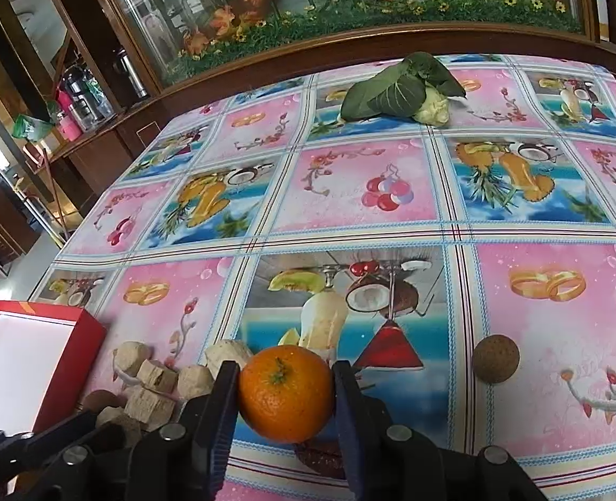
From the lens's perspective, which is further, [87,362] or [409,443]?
[87,362]

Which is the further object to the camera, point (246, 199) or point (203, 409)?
point (246, 199)

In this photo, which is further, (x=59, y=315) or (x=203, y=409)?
(x=59, y=315)

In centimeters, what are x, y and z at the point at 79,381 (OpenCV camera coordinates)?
(-17.2, 9.5, 19.0)

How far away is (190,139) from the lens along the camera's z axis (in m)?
0.475

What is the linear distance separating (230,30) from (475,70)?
1.055 m

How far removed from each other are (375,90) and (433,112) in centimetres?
7.6

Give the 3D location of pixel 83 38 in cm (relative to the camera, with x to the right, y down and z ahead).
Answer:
(-98.6, -102.6, 101.1)

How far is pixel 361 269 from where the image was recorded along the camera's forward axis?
202mm

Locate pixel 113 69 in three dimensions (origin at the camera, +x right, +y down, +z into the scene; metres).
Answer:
(-0.885, -0.893, 1.191)

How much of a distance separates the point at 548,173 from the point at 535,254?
104mm

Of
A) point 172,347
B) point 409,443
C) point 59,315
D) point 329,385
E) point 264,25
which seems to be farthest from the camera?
point 264,25

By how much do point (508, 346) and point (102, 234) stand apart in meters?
0.415

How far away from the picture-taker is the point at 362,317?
17.8cm

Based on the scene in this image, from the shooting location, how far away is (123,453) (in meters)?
0.064

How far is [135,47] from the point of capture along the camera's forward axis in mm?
1074

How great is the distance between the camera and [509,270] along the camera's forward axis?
0.170m

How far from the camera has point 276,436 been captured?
9.8cm

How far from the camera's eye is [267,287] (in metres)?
0.214

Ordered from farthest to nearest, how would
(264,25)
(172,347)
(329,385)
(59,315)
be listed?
(264,25) > (59,315) > (172,347) > (329,385)

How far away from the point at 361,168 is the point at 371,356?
17.7 cm

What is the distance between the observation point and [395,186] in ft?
0.828

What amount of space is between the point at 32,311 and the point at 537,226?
447 millimetres
